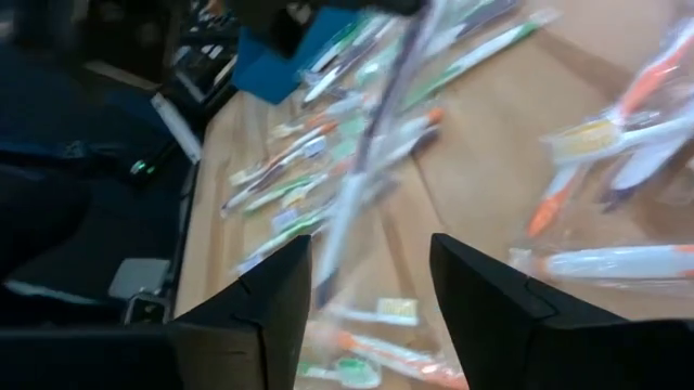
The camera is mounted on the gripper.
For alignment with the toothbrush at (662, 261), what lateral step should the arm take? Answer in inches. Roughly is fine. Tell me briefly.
5 inches right, approximately.
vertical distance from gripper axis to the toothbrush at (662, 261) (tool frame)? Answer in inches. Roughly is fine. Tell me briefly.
Shift 1 inch down to line up.
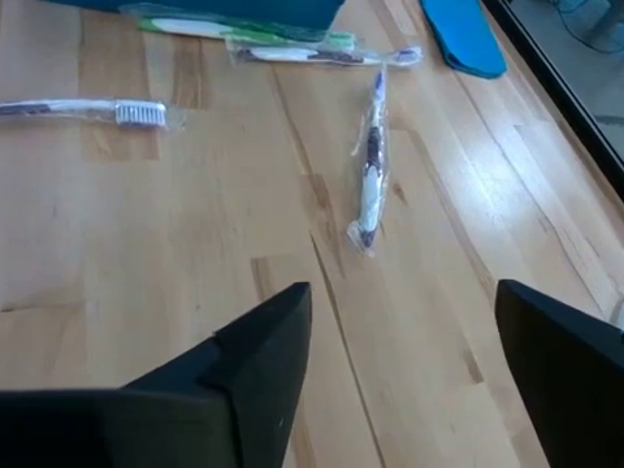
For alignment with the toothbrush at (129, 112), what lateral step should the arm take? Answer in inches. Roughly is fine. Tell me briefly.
7 inches left, approximately.
